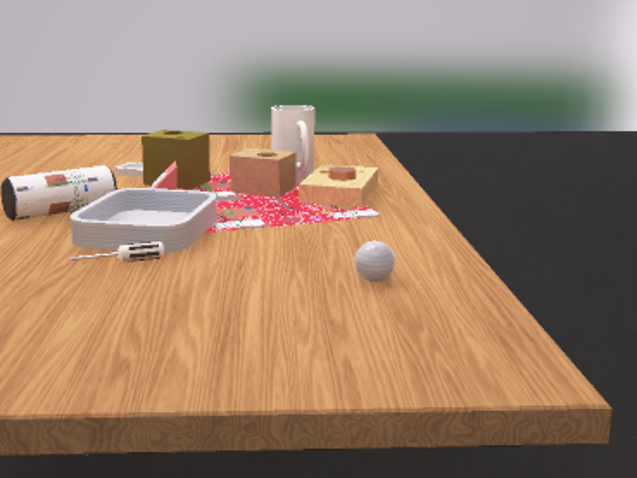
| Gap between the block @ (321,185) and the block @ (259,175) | 1.1 inches |
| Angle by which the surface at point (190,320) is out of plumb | 90° |
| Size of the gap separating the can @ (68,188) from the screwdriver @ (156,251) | 7.2 inches |
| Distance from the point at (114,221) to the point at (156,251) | 2.7 inches |
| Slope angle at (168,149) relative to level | 90° |
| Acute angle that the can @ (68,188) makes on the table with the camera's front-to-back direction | 52° |
